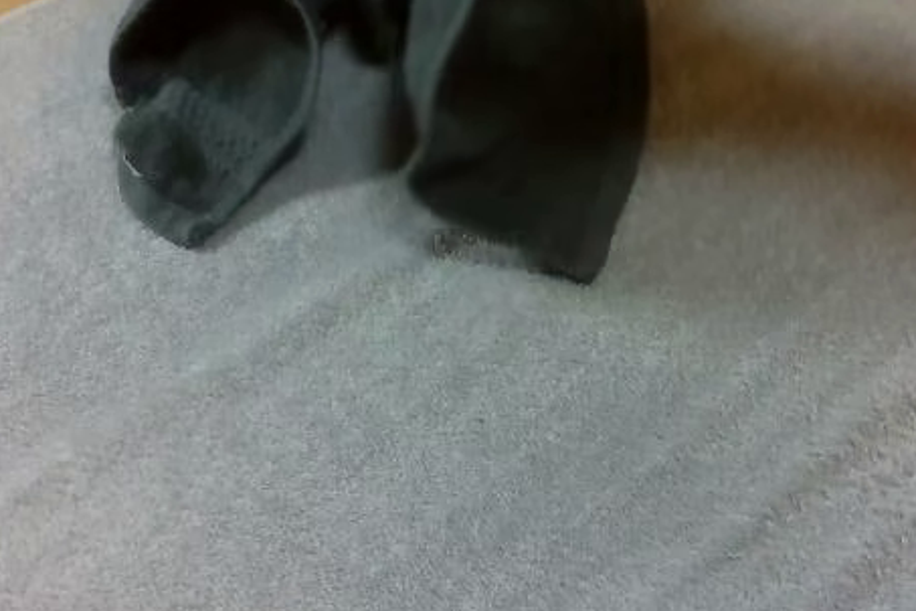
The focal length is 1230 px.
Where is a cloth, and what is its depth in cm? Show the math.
Location: (518, 35)
Endpoints: (115, 41), (645, 88)
Size in pixels = √((645 - 115)² + (88 - 41)²) = 532 px
Actual size ≈ 23.0 cm
Distance = focal length · actual size / size in pixels = 1230 · 23.0 / 532 = 53.2 cm
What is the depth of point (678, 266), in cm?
51.9
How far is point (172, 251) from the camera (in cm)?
50.0
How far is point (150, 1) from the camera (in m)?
0.496
